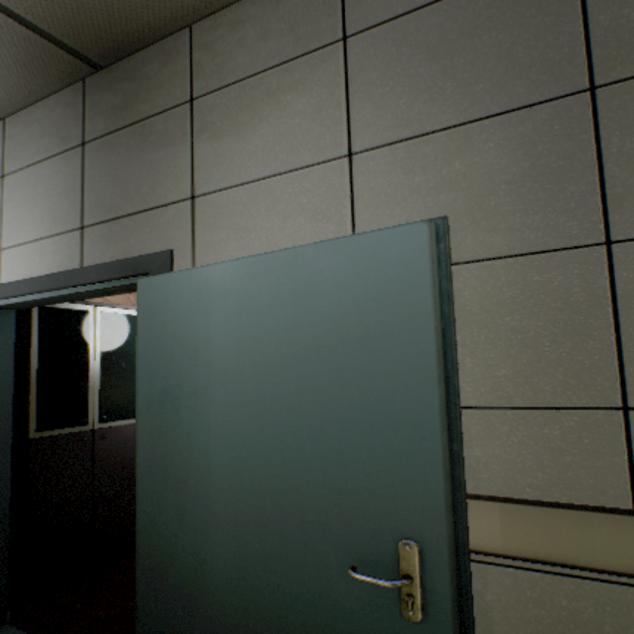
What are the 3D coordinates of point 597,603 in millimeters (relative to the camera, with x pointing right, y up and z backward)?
(806, -827, -1373)

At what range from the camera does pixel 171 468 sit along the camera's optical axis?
2006mm

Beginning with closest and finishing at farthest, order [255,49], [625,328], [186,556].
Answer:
[625,328] → [186,556] → [255,49]

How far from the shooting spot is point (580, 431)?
1.43m

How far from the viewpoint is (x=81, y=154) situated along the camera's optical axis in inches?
105

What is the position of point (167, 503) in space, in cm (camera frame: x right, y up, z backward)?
(-65, -81, -201)

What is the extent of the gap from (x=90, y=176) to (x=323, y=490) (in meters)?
2.13

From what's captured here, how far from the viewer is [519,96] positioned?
1.58 metres

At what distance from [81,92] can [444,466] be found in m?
2.78

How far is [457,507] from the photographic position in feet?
4.64

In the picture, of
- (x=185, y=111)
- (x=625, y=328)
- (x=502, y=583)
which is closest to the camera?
(x=625, y=328)

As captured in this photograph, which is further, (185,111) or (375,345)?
(185,111)

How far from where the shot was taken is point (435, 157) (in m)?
1.70

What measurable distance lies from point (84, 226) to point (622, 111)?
249 centimetres

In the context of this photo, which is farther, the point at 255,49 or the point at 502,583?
the point at 255,49

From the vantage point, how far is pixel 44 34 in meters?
2.33

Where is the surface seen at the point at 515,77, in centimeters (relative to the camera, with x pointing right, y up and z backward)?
(66, 79, -159)

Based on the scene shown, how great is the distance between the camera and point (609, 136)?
1454mm

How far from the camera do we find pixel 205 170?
221cm

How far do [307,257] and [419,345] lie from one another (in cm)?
52

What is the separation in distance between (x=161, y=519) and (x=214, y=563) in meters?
0.34

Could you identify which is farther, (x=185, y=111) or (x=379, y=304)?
(x=185, y=111)

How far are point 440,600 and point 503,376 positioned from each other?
694 mm
